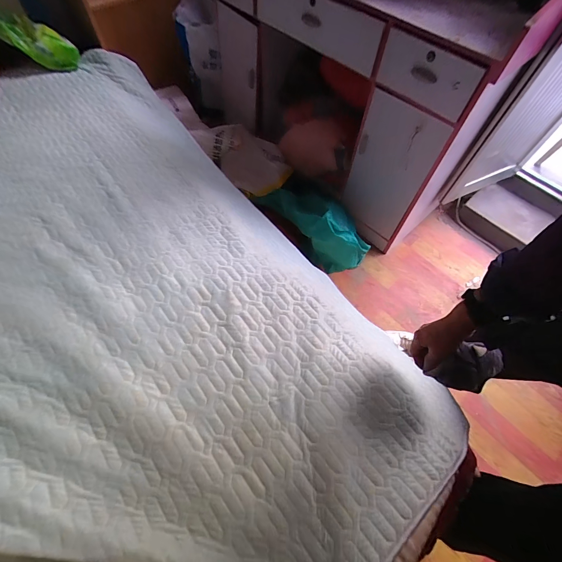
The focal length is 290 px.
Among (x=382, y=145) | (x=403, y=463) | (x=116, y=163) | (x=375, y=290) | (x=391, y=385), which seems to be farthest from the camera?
(x=375, y=290)

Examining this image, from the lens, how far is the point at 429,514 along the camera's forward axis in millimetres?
523

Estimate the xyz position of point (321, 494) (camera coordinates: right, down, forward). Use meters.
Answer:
(0.073, 0.388, 0.530)

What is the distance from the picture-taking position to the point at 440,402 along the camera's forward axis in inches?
26.18

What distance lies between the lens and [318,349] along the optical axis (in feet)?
2.19

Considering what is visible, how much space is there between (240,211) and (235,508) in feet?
2.53

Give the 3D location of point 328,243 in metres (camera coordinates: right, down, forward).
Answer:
(0.166, -0.130, 1.012)

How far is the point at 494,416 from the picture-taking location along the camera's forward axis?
1.08 meters

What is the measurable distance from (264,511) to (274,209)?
91.8 centimetres

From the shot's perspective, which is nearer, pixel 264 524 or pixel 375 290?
pixel 264 524

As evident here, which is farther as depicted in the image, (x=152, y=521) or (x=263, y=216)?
(x=263, y=216)

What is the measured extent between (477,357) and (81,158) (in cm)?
121.9

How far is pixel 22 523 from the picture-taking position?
47.0cm

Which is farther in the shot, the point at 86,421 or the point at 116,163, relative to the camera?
the point at 116,163

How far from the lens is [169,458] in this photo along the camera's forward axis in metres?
0.54

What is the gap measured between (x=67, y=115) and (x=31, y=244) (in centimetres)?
60.1

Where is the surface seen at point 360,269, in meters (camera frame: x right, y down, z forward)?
(0.345, -0.049, 1.266)

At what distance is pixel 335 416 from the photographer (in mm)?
596

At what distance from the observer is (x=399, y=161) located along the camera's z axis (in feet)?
3.81

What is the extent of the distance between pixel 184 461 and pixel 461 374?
20.91 inches

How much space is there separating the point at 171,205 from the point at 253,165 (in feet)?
1.90

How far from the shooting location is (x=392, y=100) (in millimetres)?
913

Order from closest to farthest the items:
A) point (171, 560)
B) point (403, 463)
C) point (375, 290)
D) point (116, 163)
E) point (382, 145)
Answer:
1. point (171, 560)
2. point (403, 463)
3. point (116, 163)
4. point (382, 145)
5. point (375, 290)
